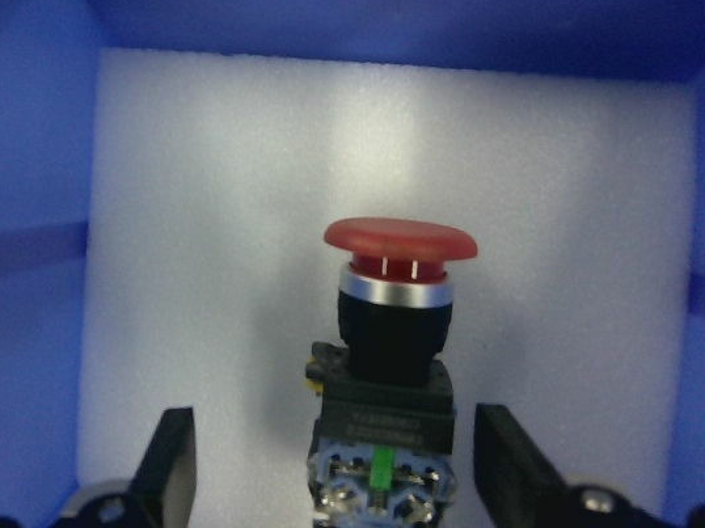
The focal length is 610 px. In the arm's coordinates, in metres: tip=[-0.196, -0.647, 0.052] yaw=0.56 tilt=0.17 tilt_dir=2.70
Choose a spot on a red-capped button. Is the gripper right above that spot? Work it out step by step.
Red-capped button: at (392, 249)
Where the gripper would land: (333, 432)
Offset right in the picture ≈ 0.016 m
Offset up in the picture ≈ 0.048 m
Picture right, in the arm's axes = (cos(yaw), sin(yaw)) = (cos(0.56), sin(0.56)) = (0.847, 0.531)
Picture up, in the arm's axes = (-sin(yaw), cos(yaw)) = (-0.531, 0.847)
Move = offset right * picture right + offset up * picture up = 0.016 * (0.847, 0.531) + 0.048 * (-0.531, 0.847) = (-0.012, 0.049) m
Goal = tip + move = (-0.196, -0.647) + (-0.012, 0.049) = (-0.208, -0.598) m
Distance to move = sqrt((-0.012)^2 + 0.049^2) = 0.050 m
Lined up (within 0.02 m)? 0.050 >= 0.02, so no
